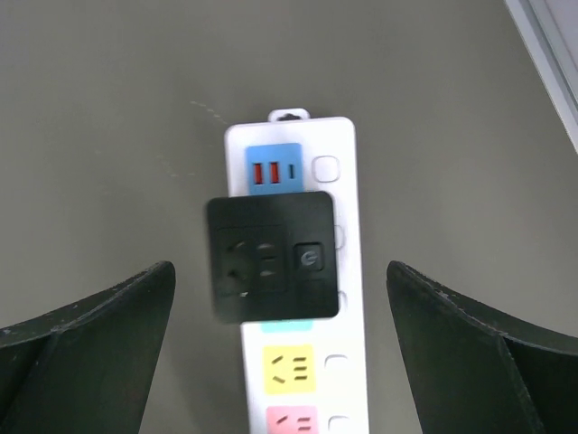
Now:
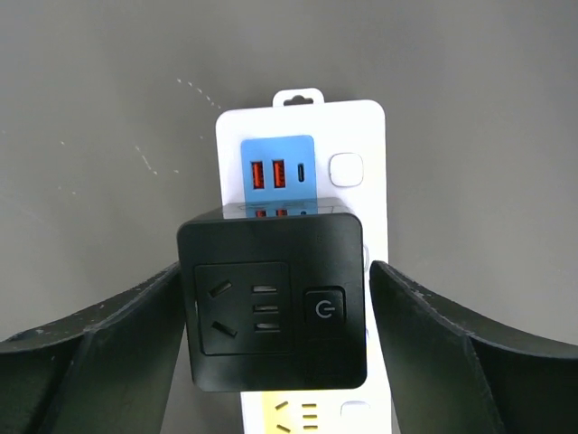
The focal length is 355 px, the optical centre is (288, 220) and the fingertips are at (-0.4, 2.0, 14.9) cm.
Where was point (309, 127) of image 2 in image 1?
[297, 137]
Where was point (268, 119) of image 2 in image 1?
[266, 131]
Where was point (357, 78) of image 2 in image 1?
[338, 99]
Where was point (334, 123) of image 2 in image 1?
[317, 134]
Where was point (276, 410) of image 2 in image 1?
[273, 364]
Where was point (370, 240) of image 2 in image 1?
[346, 224]
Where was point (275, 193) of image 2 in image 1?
[272, 188]
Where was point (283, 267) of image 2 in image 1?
[280, 229]
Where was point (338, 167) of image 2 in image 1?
[319, 167]
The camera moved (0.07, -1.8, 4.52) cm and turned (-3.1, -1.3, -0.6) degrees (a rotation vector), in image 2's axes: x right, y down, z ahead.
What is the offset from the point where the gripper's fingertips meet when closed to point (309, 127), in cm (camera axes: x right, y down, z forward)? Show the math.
Same point in image 1: (297, 137)
Lens distortion: small, but the shift is too small to rely on once the turn is undone
Estimated depth ≈ 15.7 cm
Right of the camera = (x - centre x) × depth / focal length = (309 - 288) × 15.7 / 355 = 0.9 cm
Down from the camera = (y - centre y) × depth / focal length = (127 - 220) × 15.7 / 355 = -4.1 cm
From the fingertips = (right, down, depth) - fingertips = (0.9, -4.1, 15.7) - (-0.4, 2.0, 14.9) = (1.3, -6.1, 0.8) cm
Would the fingertips close on that exact spot? no
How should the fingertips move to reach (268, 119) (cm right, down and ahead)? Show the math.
Same point in image 1: (266, 131)
Lens distortion: small
Without the rotation = (266, 131) rotated by (3.1, 1.3, 0.6) degrees = (275, 110)
Parallax in y = 110 - 119 = -9 px, too small to triangulate
Estimated depth ≈ 15.7 cm
Right of the camera = (x - centre x) × depth / focal length = (268 - 288) × 15.7 / 355 = -0.9 cm
Down from the camera = (y - centre y) × depth / focal length = (119 - 220) × 15.7 / 355 = -4.5 cm
From the fingertips = (right, down, depth) - fingertips = (-0.9, -4.5, 15.7) - (-0.4, 2.0, 14.9) = (-0.5, -6.5, 0.8) cm
Would the fingertips close on that exact spot? no
